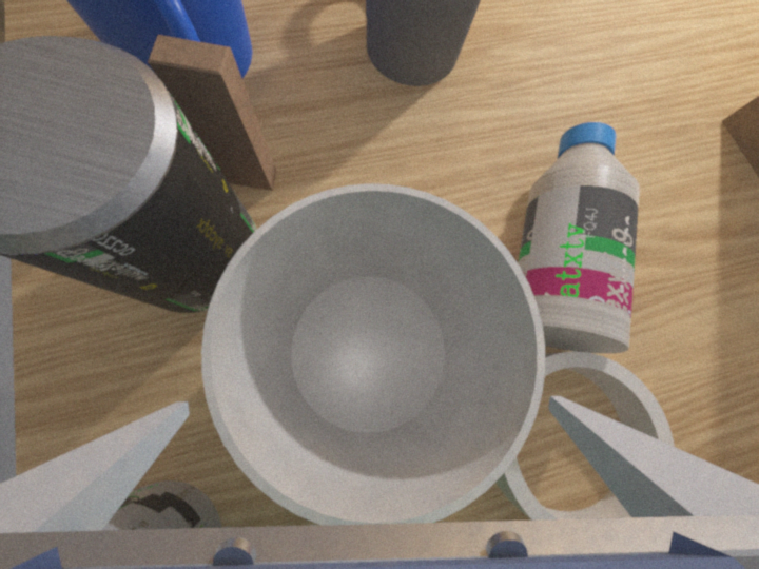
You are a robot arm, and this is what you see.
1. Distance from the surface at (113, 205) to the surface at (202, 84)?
about 72 millimetres
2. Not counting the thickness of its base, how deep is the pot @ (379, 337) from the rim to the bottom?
about 77 millimetres
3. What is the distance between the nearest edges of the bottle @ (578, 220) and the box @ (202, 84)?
about 152 millimetres
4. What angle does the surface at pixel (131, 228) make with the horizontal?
about 90°
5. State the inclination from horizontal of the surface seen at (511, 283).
about 89°
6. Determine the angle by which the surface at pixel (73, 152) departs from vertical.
about 90°
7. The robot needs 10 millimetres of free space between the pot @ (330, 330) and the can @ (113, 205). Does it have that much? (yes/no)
yes
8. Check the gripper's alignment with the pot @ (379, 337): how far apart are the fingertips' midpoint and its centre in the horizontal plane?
about 21 millimetres
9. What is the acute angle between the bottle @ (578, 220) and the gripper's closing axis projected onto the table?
about 75°
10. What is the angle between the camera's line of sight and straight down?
about 15°
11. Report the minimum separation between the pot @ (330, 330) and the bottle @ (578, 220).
about 20 millimetres
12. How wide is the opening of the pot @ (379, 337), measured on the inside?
about 114 millimetres
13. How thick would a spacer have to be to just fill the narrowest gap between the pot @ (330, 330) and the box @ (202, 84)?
about 57 millimetres
